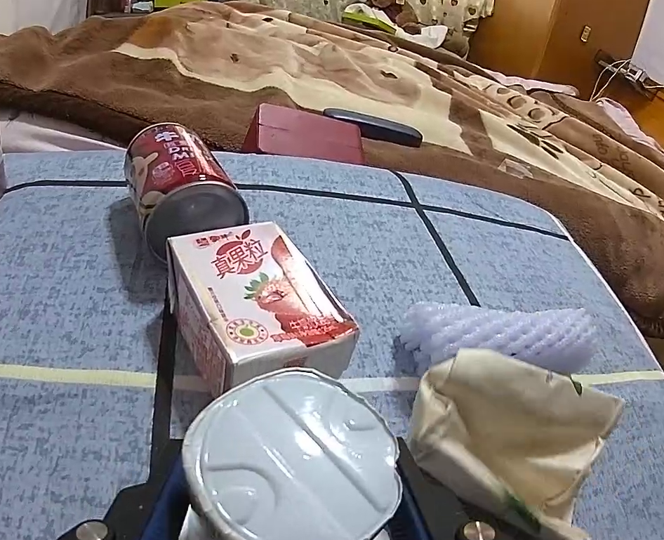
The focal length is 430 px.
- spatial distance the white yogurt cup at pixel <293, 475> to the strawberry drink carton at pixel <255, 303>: 3.2 inches.
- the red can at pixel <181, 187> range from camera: 7.0 inches.
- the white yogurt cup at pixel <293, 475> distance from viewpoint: 3.1 inches.
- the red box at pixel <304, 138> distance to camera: 14.2 inches.
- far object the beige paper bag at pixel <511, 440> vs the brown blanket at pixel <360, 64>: The brown blanket.
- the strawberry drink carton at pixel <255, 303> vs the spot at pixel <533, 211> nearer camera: The strawberry drink carton at pixel <255, 303>.
